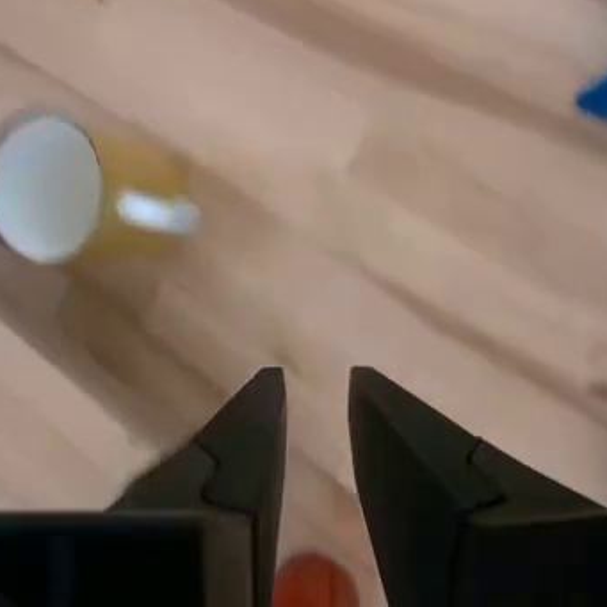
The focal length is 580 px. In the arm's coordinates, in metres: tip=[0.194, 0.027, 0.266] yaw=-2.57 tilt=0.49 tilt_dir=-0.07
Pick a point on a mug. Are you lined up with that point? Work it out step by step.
Mug: at (86, 191)
Where the gripper would land: (459, 288)
Error right in the picture ≈ -0.196 m
Error up in the picture ≈ 0.057 m
Picture right, in the arm's axes = (cos(yaw), sin(yaw)) = (cos(-2.57), sin(-2.57)) = (-0.841, -0.541)
Picture up, in the arm's axes = (-sin(yaw), cos(yaw)) = (0.541, -0.841)
Move = error right · picture right + error up · picture up = -0.196 · (-0.841, -0.541) + 0.057 · (0.541, -0.841) = (0.196, 0.058) m
Target = tip + move = (0.194, 0.027) + (0.196, 0.058) = (0.390, 0.085) m
Length of the move = √(0.196² + 0.058²) = 0.204 m
Lined up (within 0.02 m)? 0.204 ≥ 0.02, so no
